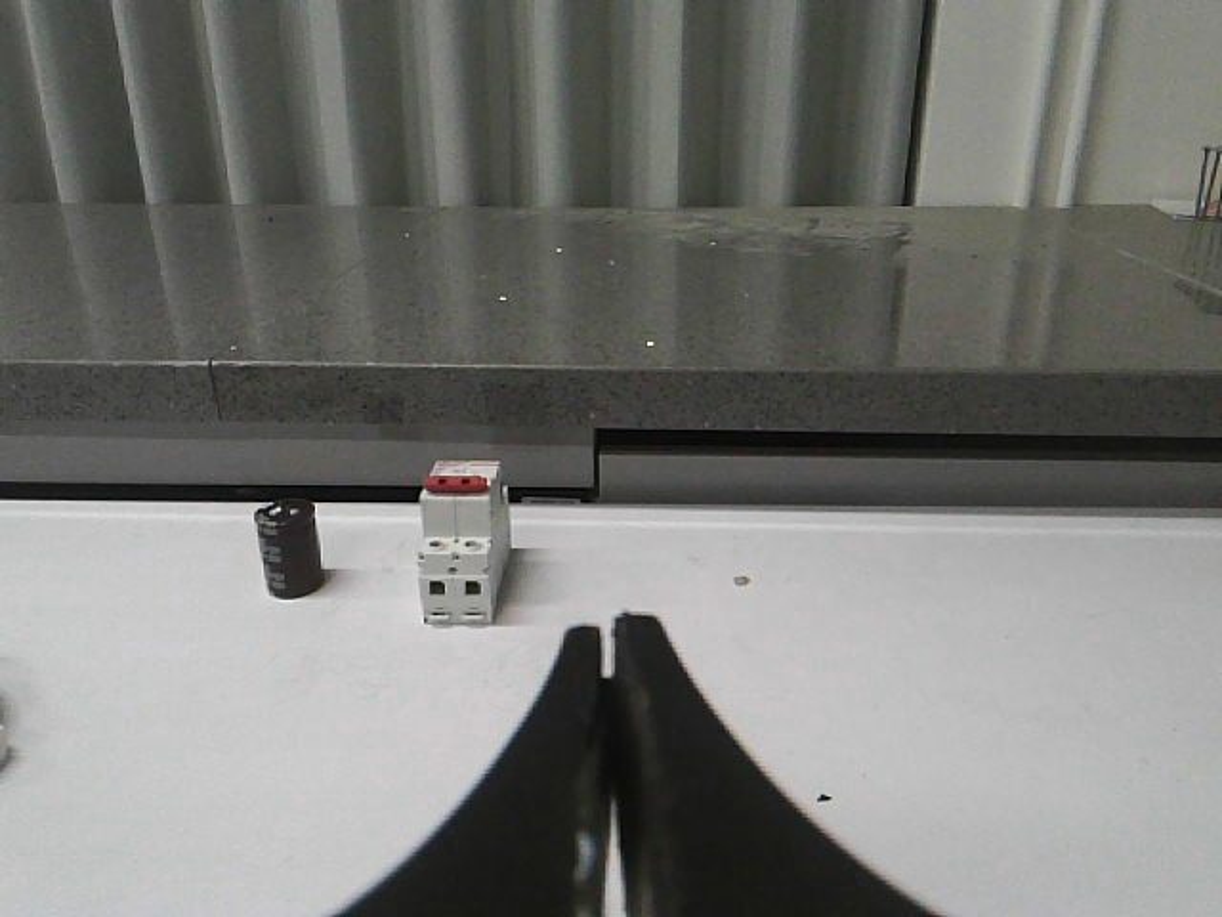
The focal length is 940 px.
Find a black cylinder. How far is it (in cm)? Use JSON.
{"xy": [287, 526], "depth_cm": 48.7}
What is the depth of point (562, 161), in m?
1.059
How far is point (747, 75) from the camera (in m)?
1.028
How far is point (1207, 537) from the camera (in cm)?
55.8
